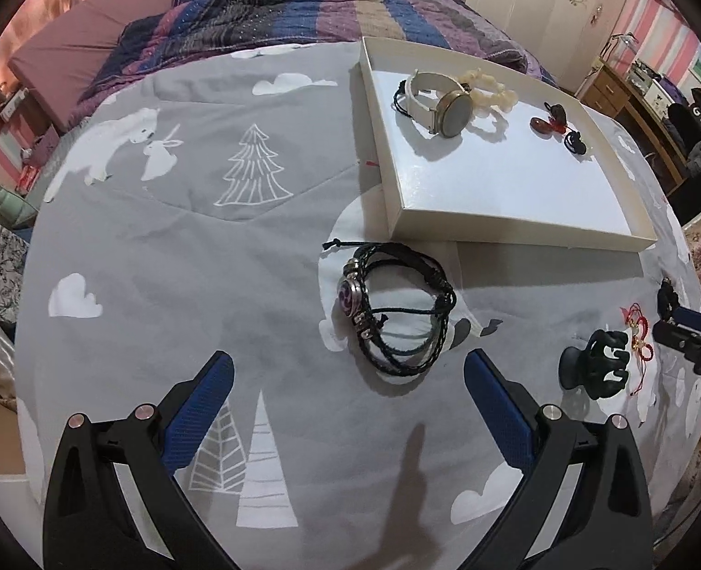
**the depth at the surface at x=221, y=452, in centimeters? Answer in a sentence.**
The estimated depth of the surface at x=221, y=452 from the camera is 12.1 centimeters.

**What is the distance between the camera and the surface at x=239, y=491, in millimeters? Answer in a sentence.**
The camera sees the surface at x=239, y=491 at a depth of 114 millimeters.

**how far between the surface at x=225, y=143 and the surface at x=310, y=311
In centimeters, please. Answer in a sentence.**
Going straight from the surface at x=225, y=143 to the surface at x=310, y=311 covers 15.1 centimeters.

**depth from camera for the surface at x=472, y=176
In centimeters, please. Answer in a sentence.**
Relative to the camera, the surface at x=472, y=176 sits at a depth of 19.5 centimeters.

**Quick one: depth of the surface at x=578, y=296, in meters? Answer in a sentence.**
Looking through the camera, the surface at x=578, y=296 is about 0.170 meters away.

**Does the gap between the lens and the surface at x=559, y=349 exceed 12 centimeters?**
Yes.

